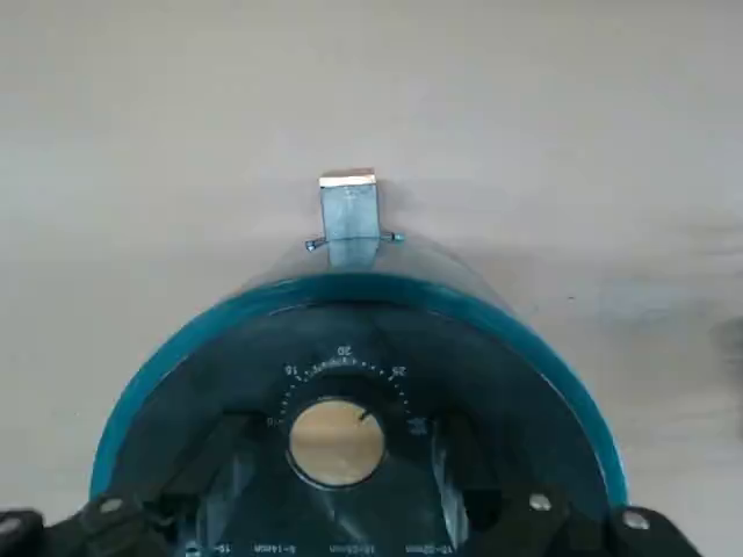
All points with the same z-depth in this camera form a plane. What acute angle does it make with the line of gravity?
roughly 82°

